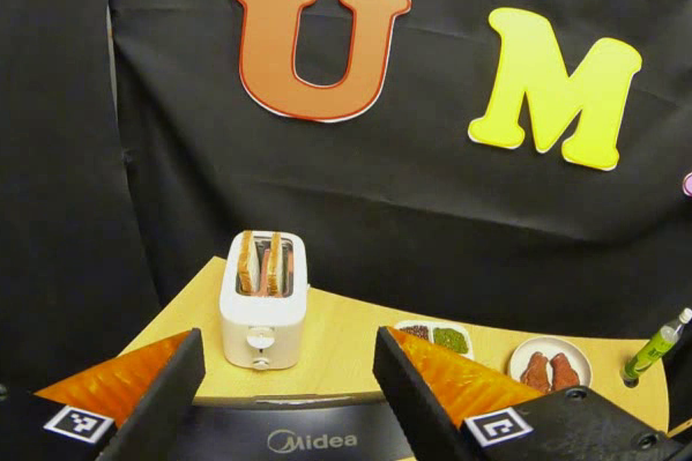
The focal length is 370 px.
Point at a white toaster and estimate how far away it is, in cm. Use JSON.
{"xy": [263, 302], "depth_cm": 44.1}
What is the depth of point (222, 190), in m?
0.786
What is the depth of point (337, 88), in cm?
65.8
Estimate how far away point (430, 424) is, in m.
0.078
